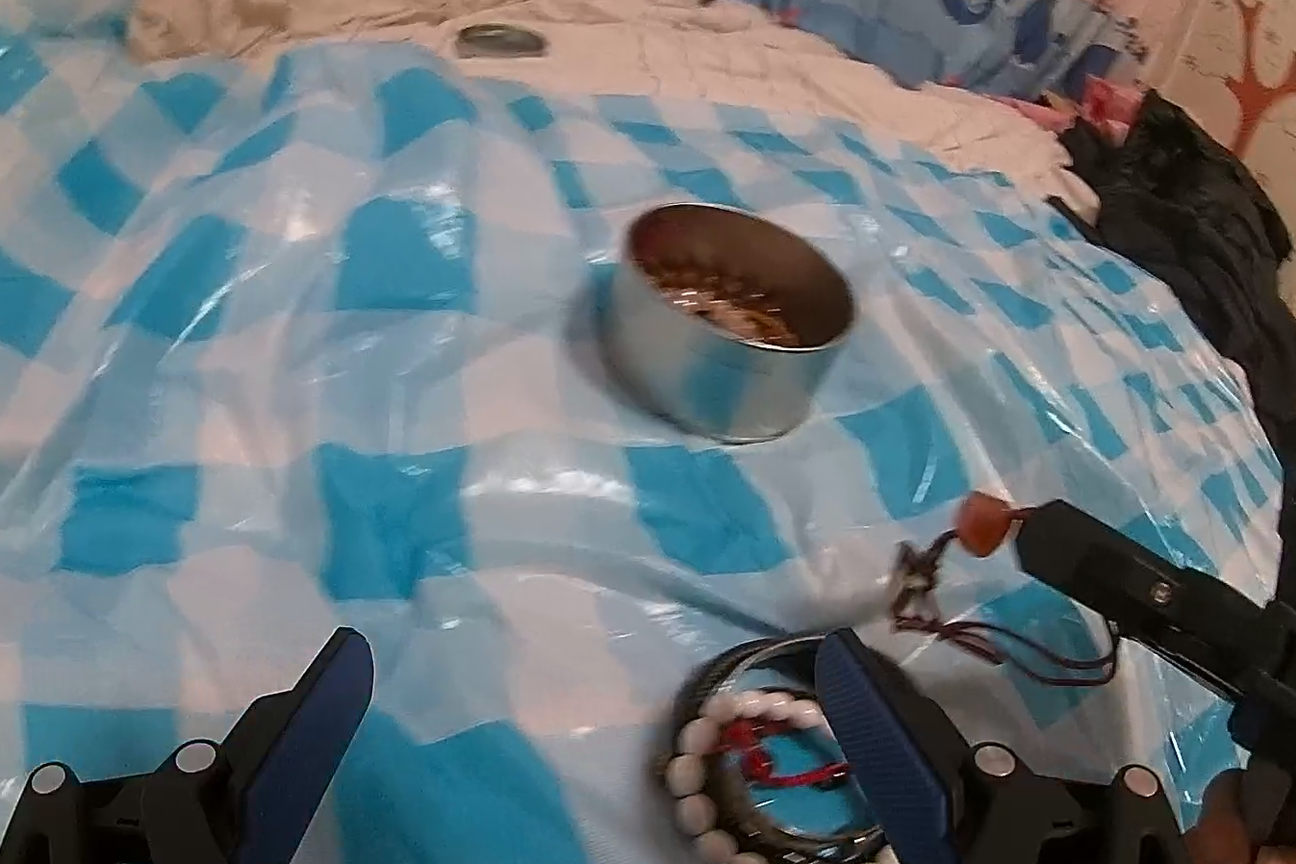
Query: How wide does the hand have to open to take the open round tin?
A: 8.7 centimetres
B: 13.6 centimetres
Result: A
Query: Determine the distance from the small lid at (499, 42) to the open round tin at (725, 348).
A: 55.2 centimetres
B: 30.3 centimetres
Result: A
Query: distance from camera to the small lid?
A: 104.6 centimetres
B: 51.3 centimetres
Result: B
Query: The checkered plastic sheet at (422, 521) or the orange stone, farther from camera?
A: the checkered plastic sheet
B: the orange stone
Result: A
